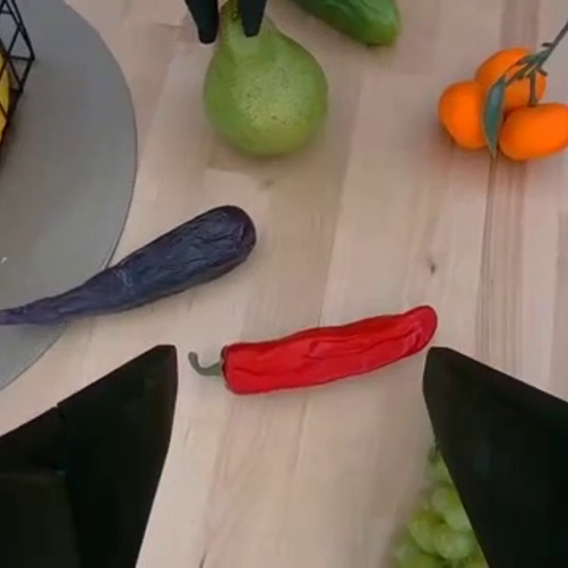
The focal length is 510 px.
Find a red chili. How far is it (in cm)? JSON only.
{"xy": [321, 355], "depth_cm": 29.0}
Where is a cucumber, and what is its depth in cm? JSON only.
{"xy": [366, 26], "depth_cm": 35.4}
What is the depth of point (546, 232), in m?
0.324
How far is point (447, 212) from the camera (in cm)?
33.3
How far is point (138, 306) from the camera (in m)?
0.318
